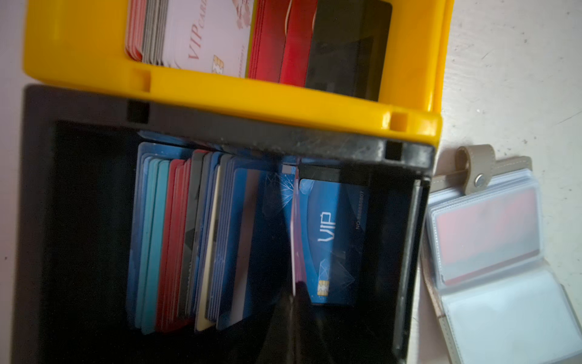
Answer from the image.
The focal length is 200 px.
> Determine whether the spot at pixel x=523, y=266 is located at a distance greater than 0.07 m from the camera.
Yes
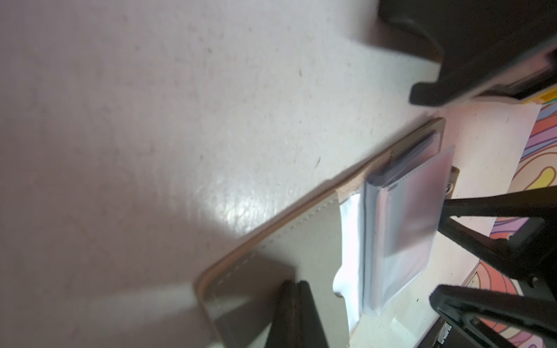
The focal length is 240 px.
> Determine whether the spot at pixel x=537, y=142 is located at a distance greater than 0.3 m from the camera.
Yes
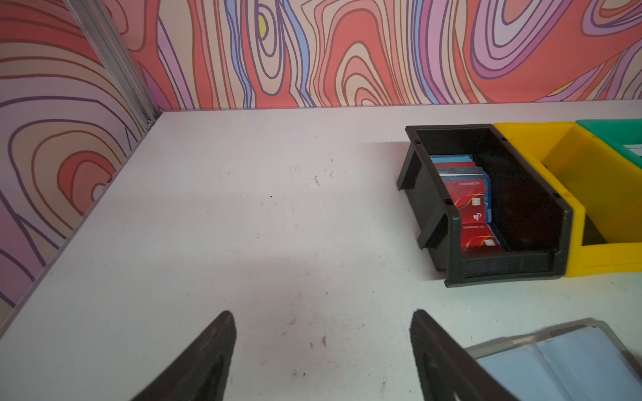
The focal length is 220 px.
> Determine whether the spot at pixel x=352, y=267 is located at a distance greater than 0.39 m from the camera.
No
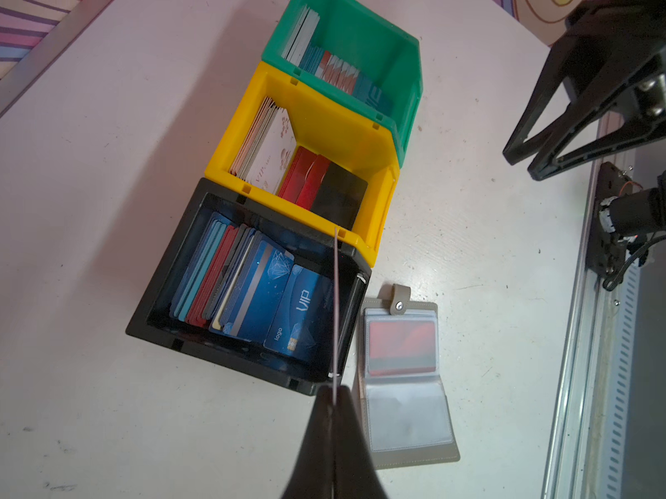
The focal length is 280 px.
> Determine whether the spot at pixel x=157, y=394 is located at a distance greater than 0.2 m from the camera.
Yes
